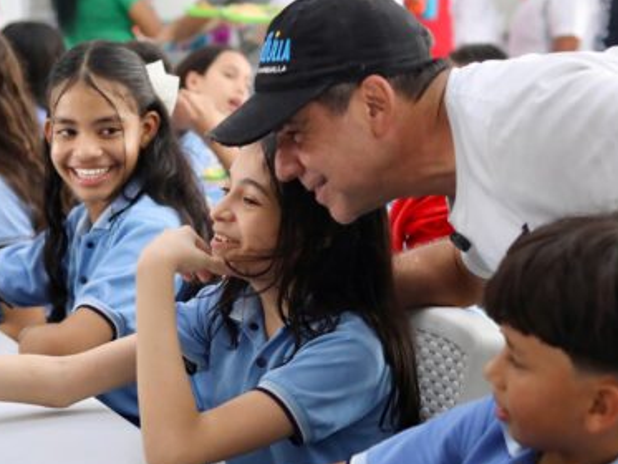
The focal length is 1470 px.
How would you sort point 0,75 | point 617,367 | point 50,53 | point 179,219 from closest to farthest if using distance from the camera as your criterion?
point 617,367
point 179,219
point 0,75
point 50,53

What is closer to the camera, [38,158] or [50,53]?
[38,158]

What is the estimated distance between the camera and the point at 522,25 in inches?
289

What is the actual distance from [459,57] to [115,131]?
4.08ft

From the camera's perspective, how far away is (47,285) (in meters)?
2.65

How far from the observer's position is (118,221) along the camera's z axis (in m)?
2.45

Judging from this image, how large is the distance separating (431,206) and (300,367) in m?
0.91

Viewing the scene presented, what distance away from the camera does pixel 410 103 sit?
168 centimetres

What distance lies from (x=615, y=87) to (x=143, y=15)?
4076 millimetres

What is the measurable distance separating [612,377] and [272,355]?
649 mm

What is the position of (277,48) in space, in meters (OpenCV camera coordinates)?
(-0.04, -0.21, 1.70)

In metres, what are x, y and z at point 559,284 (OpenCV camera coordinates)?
(0.22, 0.05, 1.33)

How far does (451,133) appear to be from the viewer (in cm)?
170

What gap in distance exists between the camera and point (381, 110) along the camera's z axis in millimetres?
1676

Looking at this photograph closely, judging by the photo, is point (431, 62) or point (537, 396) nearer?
point (537, 396)

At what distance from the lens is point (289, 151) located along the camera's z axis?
1.74 metres

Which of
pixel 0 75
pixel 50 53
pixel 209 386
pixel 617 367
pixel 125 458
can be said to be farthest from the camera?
pixel 50 53

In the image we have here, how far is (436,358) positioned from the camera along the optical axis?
1835 mm

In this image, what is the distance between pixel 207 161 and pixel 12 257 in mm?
986

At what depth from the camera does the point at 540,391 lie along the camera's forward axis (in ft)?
4.41

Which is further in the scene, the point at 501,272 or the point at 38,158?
the point at 38,158

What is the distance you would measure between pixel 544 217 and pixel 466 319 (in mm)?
229

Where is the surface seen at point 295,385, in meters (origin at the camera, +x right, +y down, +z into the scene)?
(-0.02, 0.18, 1.76)
